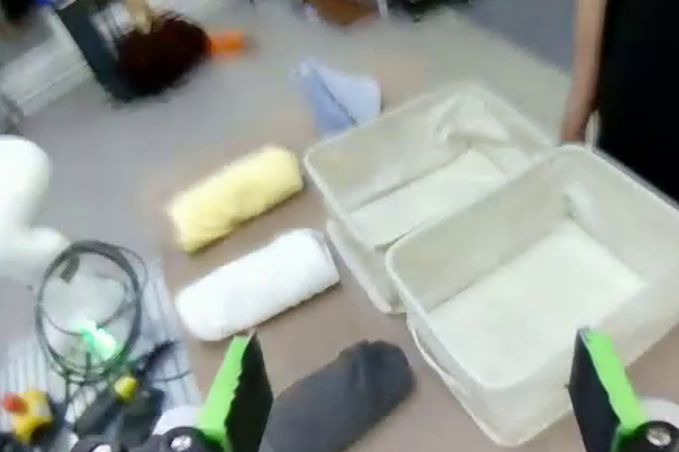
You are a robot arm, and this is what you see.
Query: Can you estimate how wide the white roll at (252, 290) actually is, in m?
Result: ~0.086m
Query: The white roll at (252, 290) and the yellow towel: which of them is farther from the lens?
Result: the yellow towel
